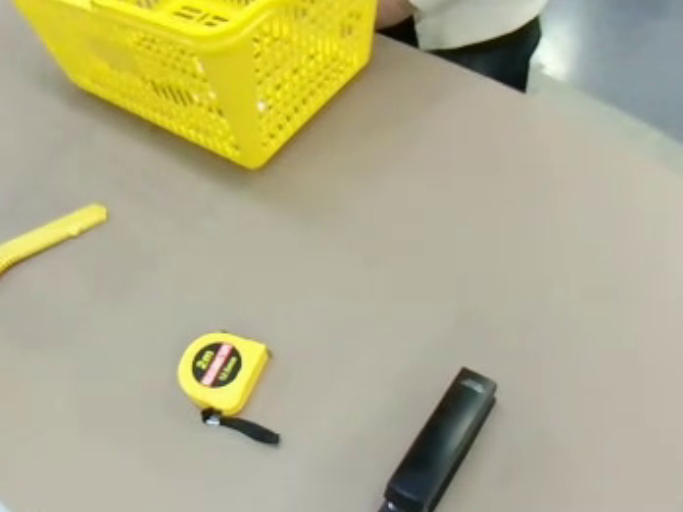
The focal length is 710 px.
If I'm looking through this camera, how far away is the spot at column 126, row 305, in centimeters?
About 58.1 centimeters from the camera.
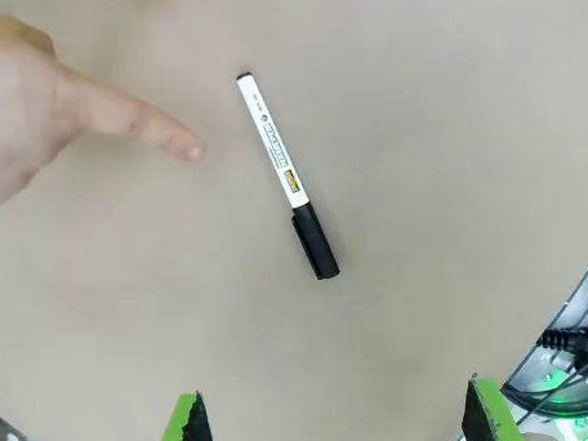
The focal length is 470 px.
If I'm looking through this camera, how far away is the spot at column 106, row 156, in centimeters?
About 30.5 centimeters from the camera.
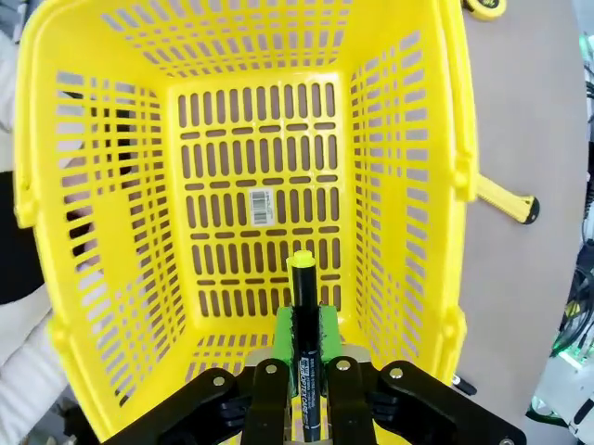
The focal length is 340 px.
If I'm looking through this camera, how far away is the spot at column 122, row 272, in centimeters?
About 24.5 centimeters from the camera.
